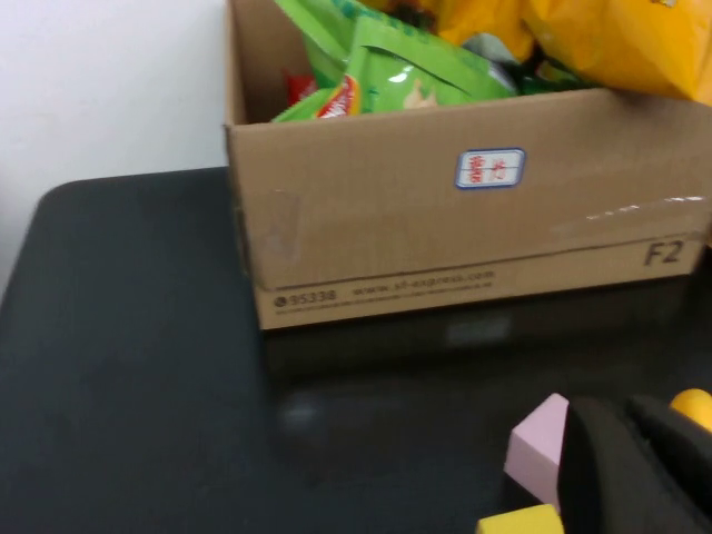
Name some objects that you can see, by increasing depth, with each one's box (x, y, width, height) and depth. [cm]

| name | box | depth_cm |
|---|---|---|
| yellow snack bag | [523, 0, 189, 105] | 33.8 |
| pink block | [504, 394, 64, 117] | 34.3 |
| green snack bag | [273, 89, 60, 33] | 36.2 |
| green snack bag | [316, 17, 200, 101] | 37.6 |
| cardboard box | [226, 0, 486, 329] | 39.8 |
| green snack bag | [276, 0, 114, 88] | 39.8 |
| green snack bag | [521, 59, 74, 37] | 42.6 |

